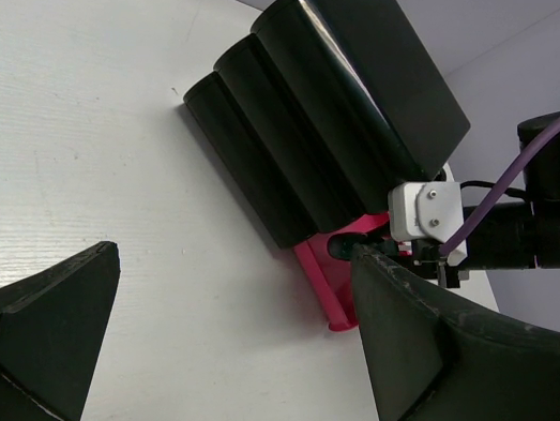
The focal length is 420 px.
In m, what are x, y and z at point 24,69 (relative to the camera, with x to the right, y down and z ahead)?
(-0.218, -0.121, 0.339)

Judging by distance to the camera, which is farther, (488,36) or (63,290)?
(488,36)

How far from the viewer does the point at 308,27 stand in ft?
1.046

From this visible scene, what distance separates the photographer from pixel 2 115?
1.037 ft

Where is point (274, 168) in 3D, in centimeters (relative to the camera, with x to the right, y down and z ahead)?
(-0.6, -4.0, 40.6)

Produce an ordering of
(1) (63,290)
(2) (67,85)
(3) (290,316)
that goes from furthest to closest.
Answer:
1. (3) (290,316)
2. (2) (67,85)
3. (1) (63,290)

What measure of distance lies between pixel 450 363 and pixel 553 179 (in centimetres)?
28.5

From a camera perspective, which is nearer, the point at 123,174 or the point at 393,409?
the point at 393,409

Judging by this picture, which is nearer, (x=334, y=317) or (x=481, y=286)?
(x=334, y=317)

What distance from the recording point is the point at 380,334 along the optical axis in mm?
117

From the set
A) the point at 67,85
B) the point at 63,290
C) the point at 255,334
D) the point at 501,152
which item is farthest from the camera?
the point at 501,152

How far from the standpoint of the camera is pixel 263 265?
44.4 centimetres

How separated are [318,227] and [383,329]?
28.3 cm

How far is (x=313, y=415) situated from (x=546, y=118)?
33.2cm

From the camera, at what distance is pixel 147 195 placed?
1.245ft

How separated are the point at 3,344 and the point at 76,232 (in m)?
0.272

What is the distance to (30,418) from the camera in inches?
3.46

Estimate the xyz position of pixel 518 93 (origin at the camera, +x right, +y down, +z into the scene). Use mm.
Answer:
(442, -217, 806)

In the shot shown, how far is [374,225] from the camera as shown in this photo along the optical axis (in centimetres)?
48.2

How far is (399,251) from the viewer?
344 mm

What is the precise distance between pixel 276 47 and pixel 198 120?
12.5cm

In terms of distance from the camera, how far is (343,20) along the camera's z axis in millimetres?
335

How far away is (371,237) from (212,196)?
0.163 metres
